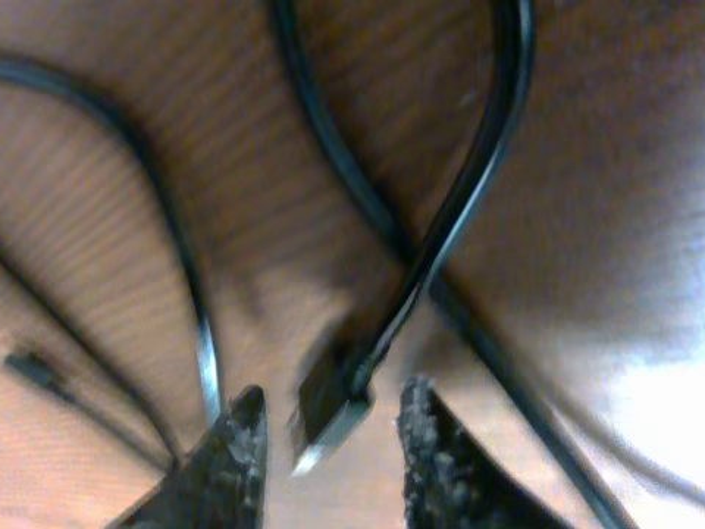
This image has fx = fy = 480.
measured depth of point (27, 181):
11.3 centimetres.
point (223, 288) z distance from camera:
10.5 centimetres.
lens-to-point (55, 485) distance:
27.4 centimetres.
camera range to point (273, 168):
8.1 centimetres.
point (50, 278) vs point (125, 59) farther:
Point (50, 278).
sensor-to-point (55, 444) distance:
22.6 centimetres.
spatial distance point (55, 444) to point (125, 59):
21.9 centimetres.
